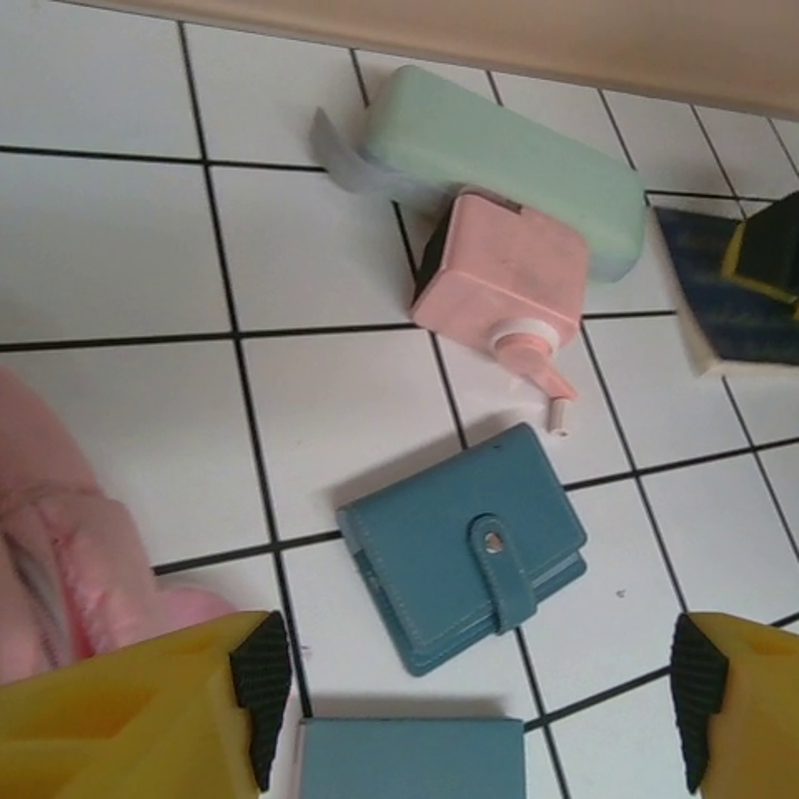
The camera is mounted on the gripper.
Q1. What left-right and up-down translation of the end effector aligns it with the teal notebook at (411, 758), leaving depth alone? Tell me briefly.
A1. Approximately 2.4 centimetres to the left and 16.3 centimetres down.

Q2. Would moving the gripper 6 centimetres in its pointing direction leave it still before the teal notebook at (411, 758)? Write 1 for yes and 0 for no.
A2. 1

Q3. What is the lateral distance, with direction, from the gripper tips to the teal snap wallet at (461, 548)? Tell me briefly.
A3. It comes to 0.6 centimetres to the left.

Q4. Along the gripper's forward direction, how far do the fingertips have left to the teal snap wallet at (461, 548)? Tell me briefly.
A4. Estimated 16.2 centimetres.

